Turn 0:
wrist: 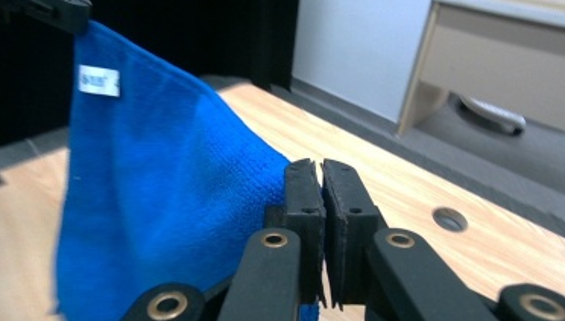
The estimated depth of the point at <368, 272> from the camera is 7.2 cm.
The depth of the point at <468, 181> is 147.4 cm.
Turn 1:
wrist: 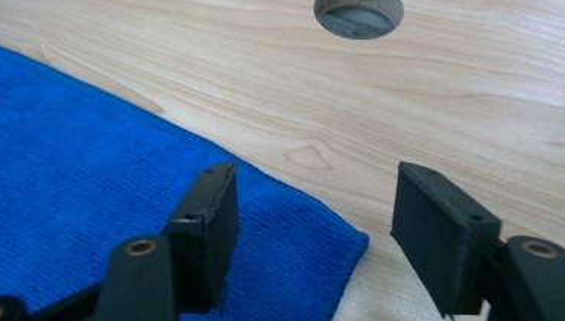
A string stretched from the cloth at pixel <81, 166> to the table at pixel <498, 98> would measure 19.4 cm.
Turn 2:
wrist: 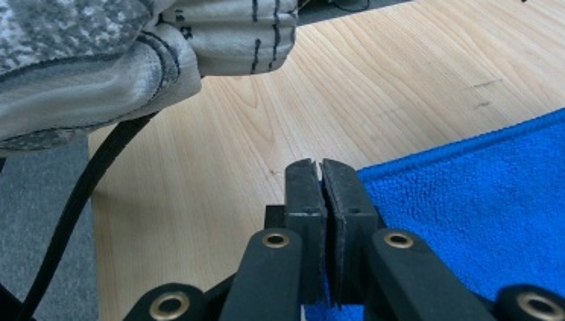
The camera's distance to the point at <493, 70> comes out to 30.1 cm.
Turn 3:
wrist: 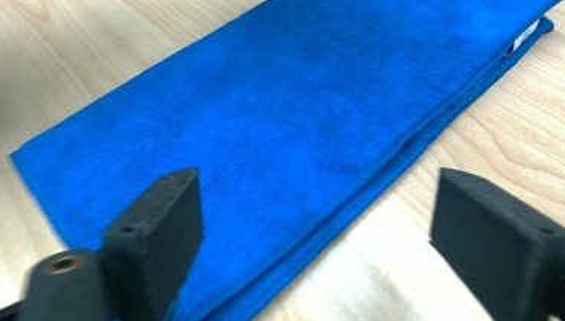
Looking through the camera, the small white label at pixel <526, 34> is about 19.2 cm away.
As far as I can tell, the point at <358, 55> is 19.6 cm from the camera.
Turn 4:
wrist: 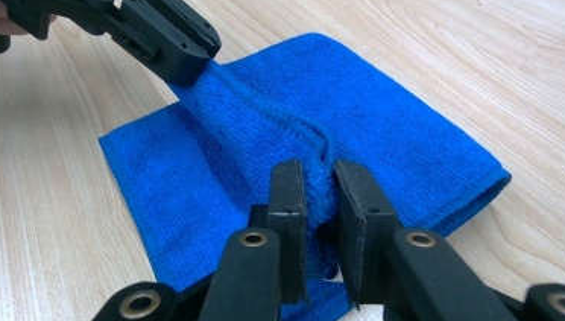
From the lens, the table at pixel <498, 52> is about 22.8 cm away.
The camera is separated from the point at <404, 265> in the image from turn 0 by 5.9 cm.
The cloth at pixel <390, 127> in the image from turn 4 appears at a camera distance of 15.9 cm.
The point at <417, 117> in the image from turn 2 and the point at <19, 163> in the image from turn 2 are 129.6 cm apart.
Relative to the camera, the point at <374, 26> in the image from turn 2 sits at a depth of 35.3 cm.
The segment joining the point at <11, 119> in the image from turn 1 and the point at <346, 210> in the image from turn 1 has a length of 16.4 cm.
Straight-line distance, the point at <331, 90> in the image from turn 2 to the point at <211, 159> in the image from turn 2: 12.1 cm.
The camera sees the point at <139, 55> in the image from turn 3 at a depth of 23.1 cm.
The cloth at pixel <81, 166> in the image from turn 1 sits 14.6 cm from the camera.
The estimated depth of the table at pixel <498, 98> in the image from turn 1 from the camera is 15.4 cm.
